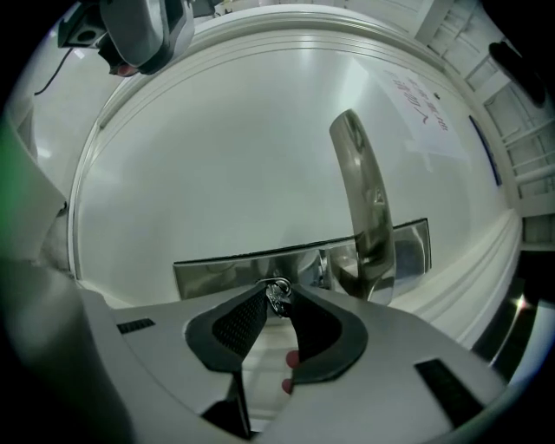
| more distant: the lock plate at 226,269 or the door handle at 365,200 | lock plate |
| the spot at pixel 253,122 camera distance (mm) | 147 |
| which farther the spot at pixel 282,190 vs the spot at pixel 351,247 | spot at pixel 282,190 |
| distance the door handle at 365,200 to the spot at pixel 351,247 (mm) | 66 |
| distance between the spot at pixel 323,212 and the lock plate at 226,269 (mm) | 116 |
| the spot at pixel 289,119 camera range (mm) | 144 |
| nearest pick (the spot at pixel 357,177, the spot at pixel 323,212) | spot at pixel 357,177 |
